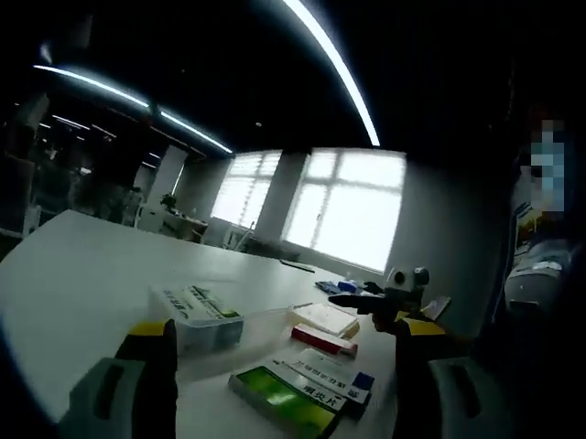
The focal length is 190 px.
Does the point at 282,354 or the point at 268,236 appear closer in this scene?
the point at 282,354

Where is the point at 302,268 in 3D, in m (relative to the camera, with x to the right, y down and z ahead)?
(0.101, 0.317, 1.665)

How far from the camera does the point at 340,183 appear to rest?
9.755 feet

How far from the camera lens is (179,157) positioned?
17.742 ft

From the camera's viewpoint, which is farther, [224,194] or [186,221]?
[224,194]

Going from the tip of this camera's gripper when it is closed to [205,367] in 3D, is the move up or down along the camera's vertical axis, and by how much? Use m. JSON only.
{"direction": "down", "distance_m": 0.125}

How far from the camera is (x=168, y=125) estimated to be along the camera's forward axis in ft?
12.680

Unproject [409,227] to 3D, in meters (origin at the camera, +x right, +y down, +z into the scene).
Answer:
(1.541, -0.059, 2.189)

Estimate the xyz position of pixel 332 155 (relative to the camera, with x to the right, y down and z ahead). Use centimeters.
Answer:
(74.0, -135.6, 319.5)

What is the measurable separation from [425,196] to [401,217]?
466mm

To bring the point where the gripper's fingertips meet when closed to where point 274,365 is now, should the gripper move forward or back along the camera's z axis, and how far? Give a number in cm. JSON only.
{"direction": "forward", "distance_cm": 8.8}

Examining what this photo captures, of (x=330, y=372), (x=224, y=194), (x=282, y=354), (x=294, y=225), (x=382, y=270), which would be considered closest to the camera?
(x=330, y=372)

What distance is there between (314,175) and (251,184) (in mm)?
1588

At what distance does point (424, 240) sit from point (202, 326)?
255.3 cm

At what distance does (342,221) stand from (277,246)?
1168 mm

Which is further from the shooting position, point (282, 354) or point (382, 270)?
point (382, 270)

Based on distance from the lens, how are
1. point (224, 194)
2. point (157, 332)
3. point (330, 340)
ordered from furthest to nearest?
point (224, 194)
point (330, 340)
point (157, 332)

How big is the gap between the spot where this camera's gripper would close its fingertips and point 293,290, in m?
0.708

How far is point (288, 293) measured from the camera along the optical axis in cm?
73.0

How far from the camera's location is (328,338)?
0.356 metres

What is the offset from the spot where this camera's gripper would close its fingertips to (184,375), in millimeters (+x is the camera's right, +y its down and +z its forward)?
(-123, 119, 31)

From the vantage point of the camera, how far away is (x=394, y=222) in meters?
2.339

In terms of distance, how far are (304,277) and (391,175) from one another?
219.4 cm

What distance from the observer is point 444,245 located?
1.847 meters

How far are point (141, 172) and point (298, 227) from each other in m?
4.919

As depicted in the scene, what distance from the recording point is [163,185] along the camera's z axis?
198.48 inches

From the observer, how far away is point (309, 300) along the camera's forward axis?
2.328 ft
